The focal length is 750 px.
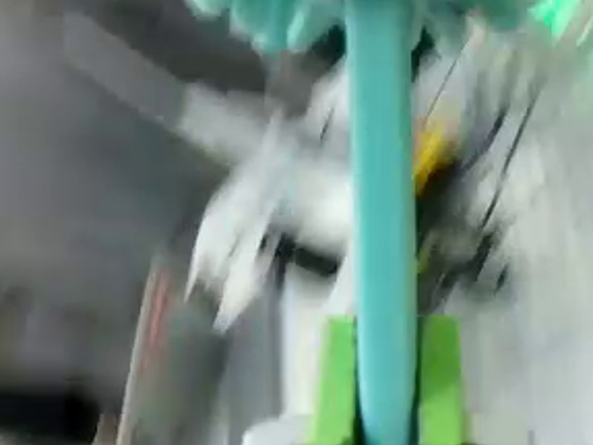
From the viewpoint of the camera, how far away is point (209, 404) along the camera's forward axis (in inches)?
45.78

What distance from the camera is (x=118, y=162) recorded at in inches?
146.11

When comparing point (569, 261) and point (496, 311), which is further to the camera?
point (496, 311)

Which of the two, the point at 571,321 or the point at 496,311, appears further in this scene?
the point at 496,311

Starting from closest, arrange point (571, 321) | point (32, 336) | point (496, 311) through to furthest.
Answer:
point (571, 321), point (496, 311), point (32, 336)

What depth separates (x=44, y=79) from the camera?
354.0cm

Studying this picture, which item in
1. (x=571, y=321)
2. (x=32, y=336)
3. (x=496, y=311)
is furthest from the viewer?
(x=32, y=336)

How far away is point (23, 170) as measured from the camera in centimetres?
335.6

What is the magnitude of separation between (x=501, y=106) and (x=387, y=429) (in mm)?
970

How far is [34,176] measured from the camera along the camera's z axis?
11.075ft

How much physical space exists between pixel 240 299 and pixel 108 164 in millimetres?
2584

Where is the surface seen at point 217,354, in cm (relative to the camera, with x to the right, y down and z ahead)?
(-13.1, 21.9, 121.8)

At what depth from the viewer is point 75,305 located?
133.45 inches

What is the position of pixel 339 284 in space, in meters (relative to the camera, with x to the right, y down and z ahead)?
(0.059, 0.086, 1.027)

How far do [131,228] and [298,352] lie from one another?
275.4 cm

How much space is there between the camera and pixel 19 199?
3.307 metres

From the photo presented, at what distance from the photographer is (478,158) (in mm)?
1032

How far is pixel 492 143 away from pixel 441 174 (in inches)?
4.23

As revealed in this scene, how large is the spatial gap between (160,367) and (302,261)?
0.264 metres

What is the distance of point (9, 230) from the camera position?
10.605 feet

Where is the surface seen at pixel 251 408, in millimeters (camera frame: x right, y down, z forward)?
(-70, 277, 1087)

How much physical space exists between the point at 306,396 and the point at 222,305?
1.225 ft
